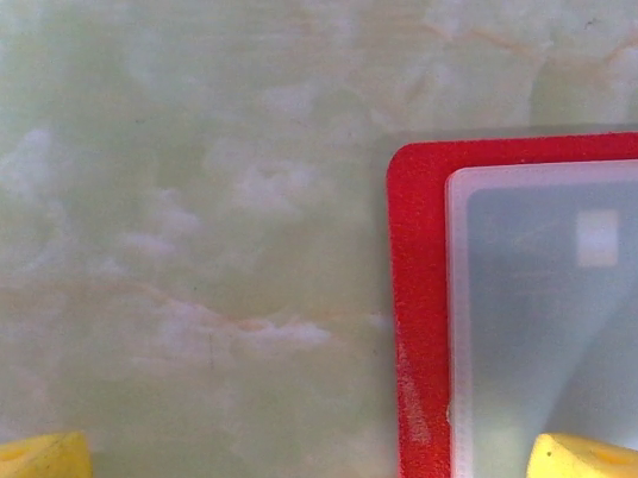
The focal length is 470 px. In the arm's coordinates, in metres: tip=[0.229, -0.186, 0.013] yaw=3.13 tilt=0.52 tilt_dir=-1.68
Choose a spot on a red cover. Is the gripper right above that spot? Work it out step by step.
Red cover: pixel (419, 170)
Spot straight below the gripper: (307, 424)
Gap right in the image ≈ 0.022 m
Gap up in the image ≈ 0.052 m
Image right, in the arm's axes = (cos(yaw), sin(yaw)) = (cos(3.13), sin(3.13)) = (-1.000, 0.012)
Image up, in the arm's axes = (-sin(yaw), cos(yaw)) = (-0.012, -1.000)
Move = gap right × image right + gap up × image up = 0.022 × (-1.000, 0.012) + 0.052 × (-0.012, -1.000) = (-0.023, -0.052) m
Goal = tip + move = (0.229, -0.186) + (-0.023, -0.052) = (0.206, -0.238) m
Distance to move = √((-0.023)² + (-0.052)²) = 0.057 m
Lined up (within 0.02 m)? 0.057 ≥ 0.02, so no
